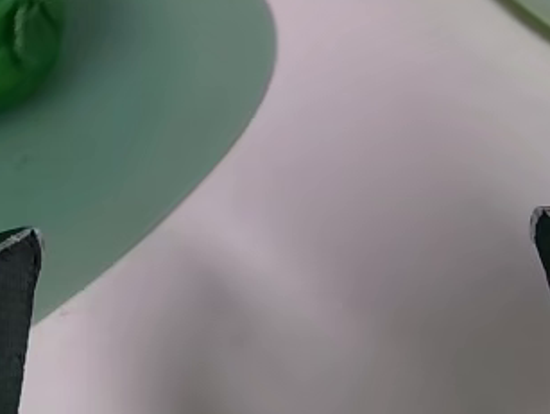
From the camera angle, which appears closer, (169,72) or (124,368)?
(124,368)

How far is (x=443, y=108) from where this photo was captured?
0.657ft

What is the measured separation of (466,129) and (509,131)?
0.040 ft

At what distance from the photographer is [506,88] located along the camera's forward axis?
207 millimetres

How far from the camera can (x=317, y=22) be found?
0.21 meters

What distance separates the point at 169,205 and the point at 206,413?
0.05 metres

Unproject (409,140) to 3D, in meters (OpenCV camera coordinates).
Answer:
(0.036, -0.018, 0.193)

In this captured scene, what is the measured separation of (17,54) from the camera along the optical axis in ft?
0.49

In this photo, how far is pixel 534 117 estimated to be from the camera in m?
0.20

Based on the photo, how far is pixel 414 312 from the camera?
166mm

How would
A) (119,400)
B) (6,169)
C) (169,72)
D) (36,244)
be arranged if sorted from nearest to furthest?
(36,244) < (119,400) < (6,169) < (169,72)

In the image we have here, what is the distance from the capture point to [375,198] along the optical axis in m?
0.18

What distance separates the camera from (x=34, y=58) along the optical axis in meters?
0.15

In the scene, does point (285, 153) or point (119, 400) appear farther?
point (285, 153)

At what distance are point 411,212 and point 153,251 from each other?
0.214 ft

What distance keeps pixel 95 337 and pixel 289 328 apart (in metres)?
0.04

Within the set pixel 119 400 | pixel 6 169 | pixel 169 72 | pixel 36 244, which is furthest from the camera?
pixel 169 72

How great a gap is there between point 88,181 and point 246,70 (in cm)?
5.5

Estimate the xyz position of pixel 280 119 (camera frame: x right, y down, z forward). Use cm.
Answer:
(0.1, -2.4, 19.1)

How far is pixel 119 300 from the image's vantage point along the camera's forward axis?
15.8 cm

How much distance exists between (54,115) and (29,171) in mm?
18

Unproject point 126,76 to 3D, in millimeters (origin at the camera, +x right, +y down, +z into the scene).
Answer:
(-40, -36, 189)

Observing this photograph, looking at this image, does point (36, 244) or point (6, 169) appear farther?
point (6, 169)
